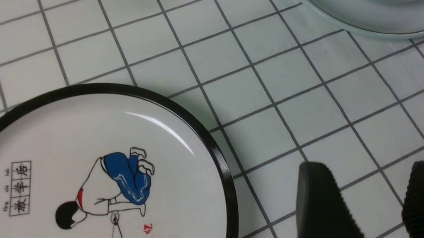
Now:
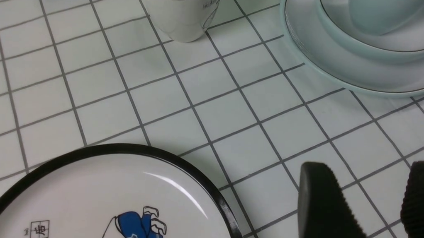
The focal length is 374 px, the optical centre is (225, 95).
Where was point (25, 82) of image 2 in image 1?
[1, 18]
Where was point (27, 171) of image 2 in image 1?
[6, 111]
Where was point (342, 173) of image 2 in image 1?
[336, 116]
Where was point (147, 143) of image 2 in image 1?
[133, 83]
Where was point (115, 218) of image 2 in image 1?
[101, 158]
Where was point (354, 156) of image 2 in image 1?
[349, 100]
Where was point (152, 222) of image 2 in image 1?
[139, 163]
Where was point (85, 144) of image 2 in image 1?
[67, 84]
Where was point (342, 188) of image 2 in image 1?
on the gripper
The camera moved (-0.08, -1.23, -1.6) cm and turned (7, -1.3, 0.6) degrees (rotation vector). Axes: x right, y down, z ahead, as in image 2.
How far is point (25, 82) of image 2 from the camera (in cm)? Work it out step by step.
In image 1: (1, 18)
Lens distortion: small
Corrected for the turn = (1, 18) rotated by (-7, 1.3, -0.6) degrees = (15, 68)
Parallax in y = 68 - 82 = -14 px
Pixels from centre = 68 - 95 = -27 px
Depth = (focal length * move down - pixels from centre * move ahead) / parallax = (374 * (-1.23) - (-27) * (-1.6)) / (-14) = (-460.02 - 43.2) / (-14) = -503.22 / (-14) = 35.9 cm
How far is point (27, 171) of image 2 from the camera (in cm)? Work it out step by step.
In image 1: (6, 111)
Lens distortion: small
Corrected for the turn = (6, 111) rotated by (-7, 1.3, -0.6) degrees = (15, 159)
Parallax in x = 15 - 27 = -12 px
Pixels from centre = 15 - 225 = -210 px
Depth = (focal length * move right - pixels from centre * move ahead) / parallax = (374 * (-0.08) - (-210) * (-1.6)) / (-12) = (-29.92 - 336) / (-12) = -365.92 / (-12) = 30.5 cm
